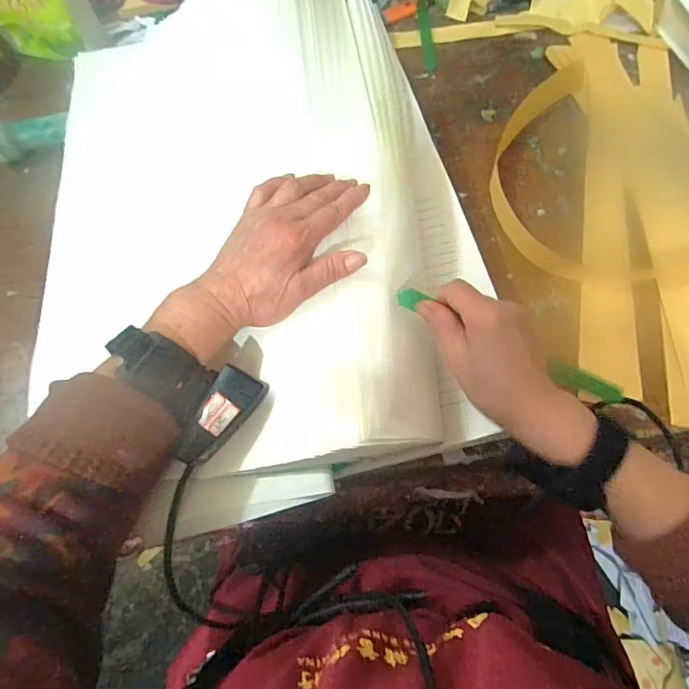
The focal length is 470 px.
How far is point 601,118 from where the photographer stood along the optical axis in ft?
1.861

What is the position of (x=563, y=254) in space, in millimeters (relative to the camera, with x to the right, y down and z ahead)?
(243, -99, 496)

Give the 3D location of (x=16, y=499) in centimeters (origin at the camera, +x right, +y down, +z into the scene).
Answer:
(-16.9, 8.0, 25.9)

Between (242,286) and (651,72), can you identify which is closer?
(242,286)

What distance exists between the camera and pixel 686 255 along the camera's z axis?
18.42 inches

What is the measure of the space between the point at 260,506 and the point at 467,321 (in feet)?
0.641

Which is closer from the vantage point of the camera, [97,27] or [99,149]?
[99,149]

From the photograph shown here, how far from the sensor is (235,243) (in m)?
0.356

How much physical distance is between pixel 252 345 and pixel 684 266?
0.449 metres

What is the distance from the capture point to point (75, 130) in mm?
497

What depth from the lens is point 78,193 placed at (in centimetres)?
46.8

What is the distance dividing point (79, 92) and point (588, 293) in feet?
1.939

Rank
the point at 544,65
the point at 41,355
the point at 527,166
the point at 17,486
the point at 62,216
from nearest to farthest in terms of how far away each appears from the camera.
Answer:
1. the point at 17,486
2. the point at 41,355
3. the point at 62,216
4. the point at 527,166
5. the point at 544,65

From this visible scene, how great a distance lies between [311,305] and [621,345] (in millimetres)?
320

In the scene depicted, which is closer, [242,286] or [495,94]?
[242,286]

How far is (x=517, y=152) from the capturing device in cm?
55.3

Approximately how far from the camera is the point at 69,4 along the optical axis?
627mm

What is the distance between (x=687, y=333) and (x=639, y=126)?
0.948ft

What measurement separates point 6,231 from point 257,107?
0.359m

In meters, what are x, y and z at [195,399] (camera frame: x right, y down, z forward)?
(-0.098, 0.036, 0.322)

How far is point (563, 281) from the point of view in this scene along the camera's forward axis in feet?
1.580

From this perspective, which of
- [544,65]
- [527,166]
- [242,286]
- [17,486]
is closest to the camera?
[17,486]

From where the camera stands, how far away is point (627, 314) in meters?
0.458
